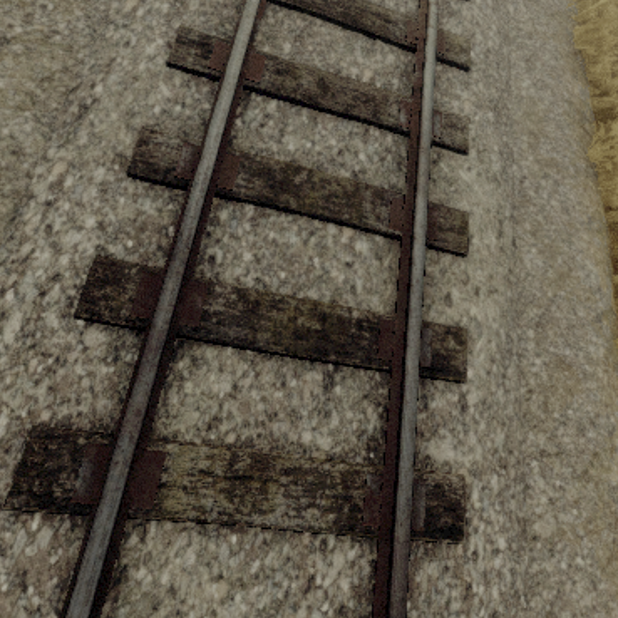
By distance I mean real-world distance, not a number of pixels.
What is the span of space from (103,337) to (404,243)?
6.75 ft

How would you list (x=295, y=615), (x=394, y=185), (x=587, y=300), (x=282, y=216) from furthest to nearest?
1. (x=587, y=300)
2. (x=394, y=185)
3. (x=282, y=216)
4. (x=295, y=615)

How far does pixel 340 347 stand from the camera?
3593 mm

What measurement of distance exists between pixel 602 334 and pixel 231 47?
12.8 feet

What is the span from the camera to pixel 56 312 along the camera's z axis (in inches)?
133

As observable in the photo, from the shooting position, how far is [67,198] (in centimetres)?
360

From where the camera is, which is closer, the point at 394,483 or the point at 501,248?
the point at 394,483

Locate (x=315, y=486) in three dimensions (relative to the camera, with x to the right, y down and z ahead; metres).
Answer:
(0.07, 1.02, 3.31)

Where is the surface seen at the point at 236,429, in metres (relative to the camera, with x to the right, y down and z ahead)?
(-0.39, 0.69, 3.37)

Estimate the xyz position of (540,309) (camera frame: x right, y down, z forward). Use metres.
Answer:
(1.94, 0.00, 4.26)

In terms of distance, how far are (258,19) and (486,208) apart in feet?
8.04

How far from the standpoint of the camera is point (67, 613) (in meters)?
2.78

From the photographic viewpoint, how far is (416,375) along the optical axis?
3447 mm

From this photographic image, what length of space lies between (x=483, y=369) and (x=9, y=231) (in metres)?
3.23

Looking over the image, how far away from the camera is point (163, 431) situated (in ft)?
10.8

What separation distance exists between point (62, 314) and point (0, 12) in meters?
2.42

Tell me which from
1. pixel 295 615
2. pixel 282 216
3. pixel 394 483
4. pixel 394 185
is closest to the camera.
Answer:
pixel 295 615

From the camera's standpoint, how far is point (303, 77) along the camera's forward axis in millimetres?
4215

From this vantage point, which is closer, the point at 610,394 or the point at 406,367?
the point at 406,367

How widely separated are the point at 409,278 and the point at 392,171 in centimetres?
102

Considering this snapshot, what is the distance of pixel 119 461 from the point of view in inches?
118

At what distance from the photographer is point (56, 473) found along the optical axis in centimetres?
309

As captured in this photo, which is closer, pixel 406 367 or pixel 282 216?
pixel 406 367
